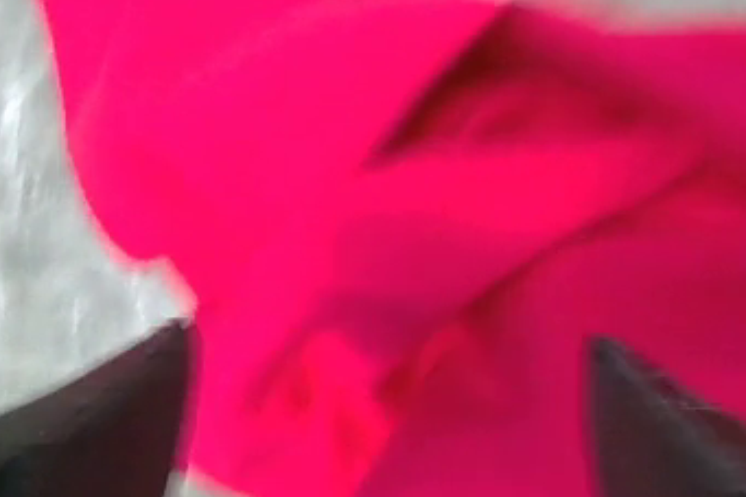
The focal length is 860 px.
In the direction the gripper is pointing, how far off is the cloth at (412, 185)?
about 4.4 cm
